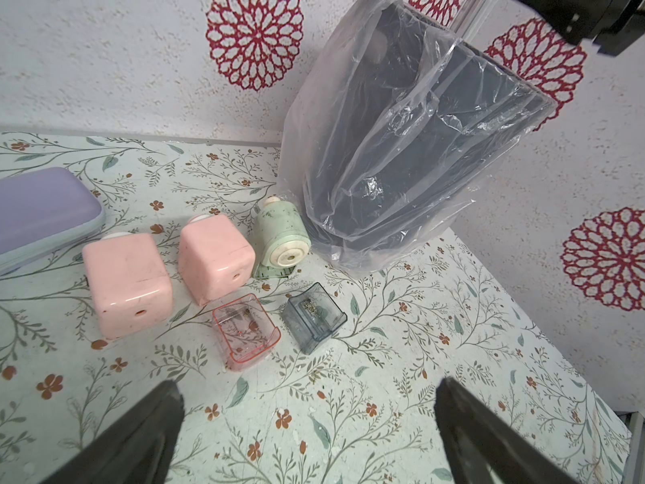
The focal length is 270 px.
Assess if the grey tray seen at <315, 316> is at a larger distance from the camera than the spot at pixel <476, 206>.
No.
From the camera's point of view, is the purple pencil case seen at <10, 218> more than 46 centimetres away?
No.
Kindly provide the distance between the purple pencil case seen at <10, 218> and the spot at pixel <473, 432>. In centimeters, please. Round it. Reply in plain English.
I get 36 centimetres.
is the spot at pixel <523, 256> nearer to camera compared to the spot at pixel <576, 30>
No.
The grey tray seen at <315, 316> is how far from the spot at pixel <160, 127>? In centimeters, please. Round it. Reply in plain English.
It's about 39 centimetres.
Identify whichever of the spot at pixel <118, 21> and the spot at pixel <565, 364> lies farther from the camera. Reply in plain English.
The spot at pixel <565, 364> is the farther one.
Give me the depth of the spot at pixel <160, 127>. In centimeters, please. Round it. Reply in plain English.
That's 45 centimetres.
